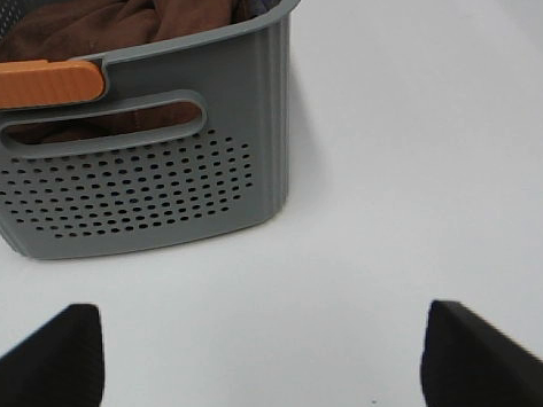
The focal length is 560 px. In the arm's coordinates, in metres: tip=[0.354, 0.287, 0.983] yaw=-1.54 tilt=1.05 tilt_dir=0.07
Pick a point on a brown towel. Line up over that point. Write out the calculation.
Brown towel: at (128, 13)
Going straight down, the gripper lands: below the image
Error right in the image ≈ -0.122 m
Error up in the image ≈ 0.383 m
Image right, in the arm's axes = (cos(yaw), sin(yaw)) = (cos(-1.54), sin(-1.54)) = (0.031, -1.000)
Image up, in the arm's axes = (-sin(yaw), cos(yaw)) = (1.000, 0.031)
Move = error right · image right + error up · image up = -0.122 · (0.031, -1.000) + 0.383 · (1.000, 0.031) = (0.379, 0.134) m
New position = tip + move = (0.354, 0.287) + (0.379, 0.134) = (0.733, 0.421) m
Distance to move = √(0.379² + 0.134²) = 0.402 m
Lined up before moving (within 0.02 m)? 0.402 ≥ 0.02, so no
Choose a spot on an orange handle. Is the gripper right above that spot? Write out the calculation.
Orange handle: at (1, 84)
Going straight down, the gripper lands: below the image
Error right in the image ≈ -0.141 m
Error up in the image ≈ 0.185 m
Image right, in the arm's axes = (cos(yaw), sin(yaw)) = (cos(-1.54), sin(-1.54)) = (0.031, -1.000)
Image up, in the arm's axes = (-sin(yaw), cos(yaw)) = (1.000, 0.031)
Move = error right · image right + error up · image up = -0.141 · (0.031, -1.000) + 0.185 · (1.000, 0.031) = (0.181, 0.147) m
New position = tip + move = (0.354, 0.287) + (0.181, 0.147) = (0.535, 0.434) m
Distance to move = √(0.181² + 0.147²) = 0.233 m
Lined up (within 0.02 m)? 0.233 ≥ 0.02, so no
